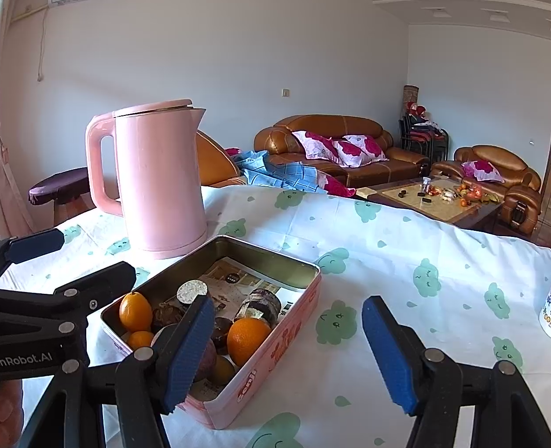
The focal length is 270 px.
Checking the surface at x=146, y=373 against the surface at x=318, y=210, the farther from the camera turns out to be the surface at x=318, y=210.
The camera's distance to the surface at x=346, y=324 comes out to one foot.
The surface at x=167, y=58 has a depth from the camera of six feet.
